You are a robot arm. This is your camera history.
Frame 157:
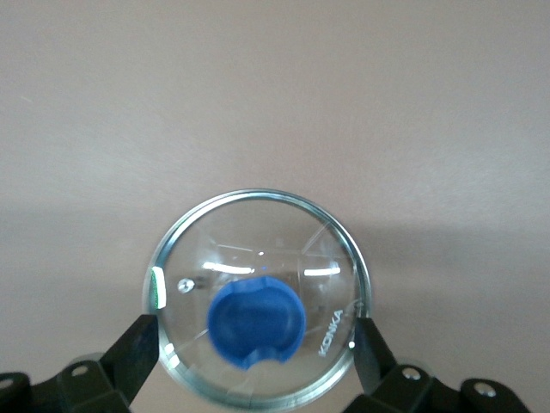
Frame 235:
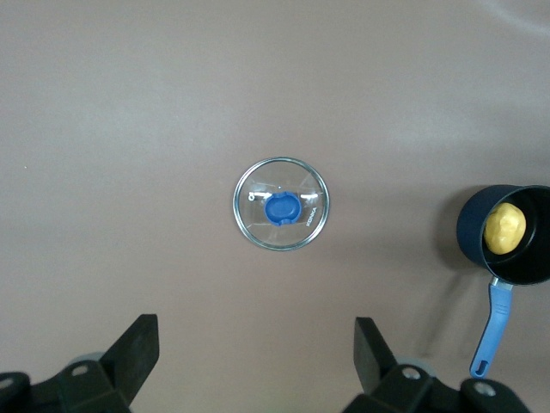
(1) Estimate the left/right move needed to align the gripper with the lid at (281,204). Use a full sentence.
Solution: The lateral move that lines the hand up with the lid at (281,204) is 1.6 cm to the right.
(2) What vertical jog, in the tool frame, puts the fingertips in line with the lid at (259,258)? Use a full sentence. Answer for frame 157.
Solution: In the tool frame, the up-or-down offset from the tool line to the lid at (259,258) is 1.6 cm up.
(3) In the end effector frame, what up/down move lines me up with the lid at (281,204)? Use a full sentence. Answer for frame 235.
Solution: The up/down move of the end effector in its own frame that lines it up with the lid at (281,204) is 3.7 cm up.
